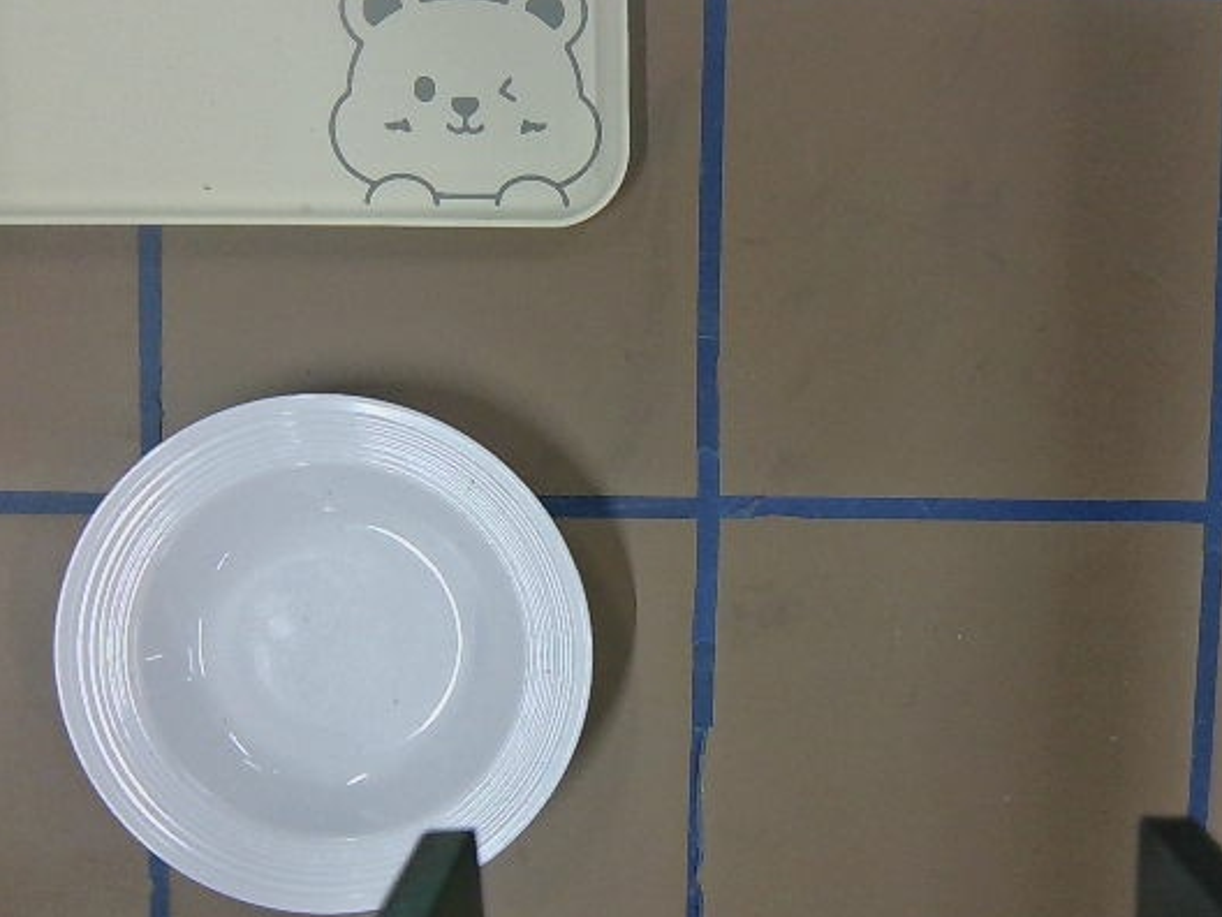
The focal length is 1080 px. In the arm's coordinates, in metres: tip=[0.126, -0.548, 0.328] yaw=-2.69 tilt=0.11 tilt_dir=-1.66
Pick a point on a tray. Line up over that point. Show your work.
Tray: pixel (241, 63)
Going straight down, the gripper lands at: (709, 575)
Offset right in the picture ~ -0.197 m
Offset up in the picture ~ 0.229 m
Picture right, in the arm's axes = (cos(yaw), sin(yaw)) = (cos(-2.69), sin(-2.69)) = (-0.900, -0.436)
Picture up, in the arm's axes = (-sin(yaw), cos(yaw)) = (0.436, -0.900)
Move = offset right * picture right + offset up * picture up = -0.197 * (-0.900, -0.436) + 0.229 * (0.436, -0.900) = (0.277, -0.120) m
Target = tip + move = (0.126, -0.548) + (0.277, -0.120) = (0.403, -0.668) m
Distance to move = sqrt(0.277**2 + (-0.120)**2) = 0.302 m
Lined up to begin with (within 0.02 m)? 0.302 >= 0.02, so no
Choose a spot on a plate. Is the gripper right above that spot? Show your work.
Plate: pixel (325, 649)
Going straight down, the gripper lands at: (709, 575)
Offset right in the picture ~ -0.172 m
Offset up in the picture ~ -0.027 m
Picture right, in the arm's axes = (cos(yaw), sin(yaw)) = (cos(-2.69), sin(-2.69)) = (-0.900, -0.436)
Picture up, in the arm's axes = (-sin(yaw), cos(yaw)) = (0.436, -0.900)
Move = offset right * picture right + offset up * picture up = -0.172 * (-0.900, -0.436) + (-0.027) * (0.436, -0.900) = (0.143, 0.099) m
Target = tip + move = (0.126, -0.548) + (0.143, 0.099) = (0.269, -0.449) m
Distance to move = sqrt(0.143**2 + 0.099**2) = 0.174 m
Lined up (within 0.02 m)? 0.174 >= 0.02, so no
